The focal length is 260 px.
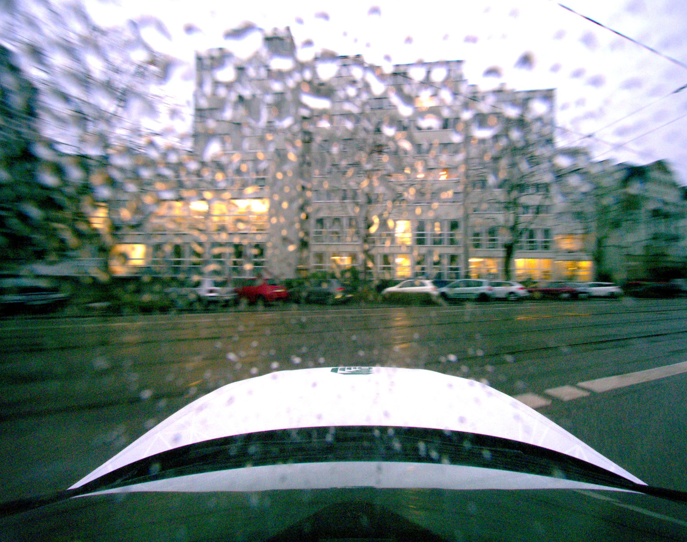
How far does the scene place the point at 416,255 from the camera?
3263 centimetres

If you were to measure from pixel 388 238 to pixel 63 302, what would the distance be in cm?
2887

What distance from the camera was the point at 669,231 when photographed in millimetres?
40641

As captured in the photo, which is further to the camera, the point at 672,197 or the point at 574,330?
the point at 672,197

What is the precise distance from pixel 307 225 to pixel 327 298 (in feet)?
53.1

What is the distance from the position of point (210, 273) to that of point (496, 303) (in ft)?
71.1

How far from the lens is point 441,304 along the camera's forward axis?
15.0 meters

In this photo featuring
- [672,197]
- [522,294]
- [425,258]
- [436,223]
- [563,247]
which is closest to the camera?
[522,294]

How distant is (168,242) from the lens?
2199 centimetres

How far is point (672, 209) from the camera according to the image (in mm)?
41983

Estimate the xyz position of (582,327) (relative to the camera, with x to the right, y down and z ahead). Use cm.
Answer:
(716, 175, 786)

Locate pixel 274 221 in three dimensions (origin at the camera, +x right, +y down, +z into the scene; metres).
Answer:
(-6.19, -3.94, 21.55)

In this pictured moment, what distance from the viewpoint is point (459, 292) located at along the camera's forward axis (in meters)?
18.1

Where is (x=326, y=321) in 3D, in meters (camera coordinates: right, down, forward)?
(-0.69, 1.63, 8.12)

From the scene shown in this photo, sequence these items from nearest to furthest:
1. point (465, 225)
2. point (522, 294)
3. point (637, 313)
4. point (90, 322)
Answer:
point (90, 322)
point (637, 313)
point (522, 294)
point (465, 225)

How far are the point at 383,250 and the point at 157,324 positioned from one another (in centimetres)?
2355

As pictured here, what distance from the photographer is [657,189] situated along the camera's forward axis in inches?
1555

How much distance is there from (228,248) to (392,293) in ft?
46.7

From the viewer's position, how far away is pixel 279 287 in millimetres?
13772

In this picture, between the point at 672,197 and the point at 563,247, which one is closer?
the point at 563,247

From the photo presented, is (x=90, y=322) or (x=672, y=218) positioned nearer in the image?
(x=90, y=322)

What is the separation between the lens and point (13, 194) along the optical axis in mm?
13040

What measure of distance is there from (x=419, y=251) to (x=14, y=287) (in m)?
27.6
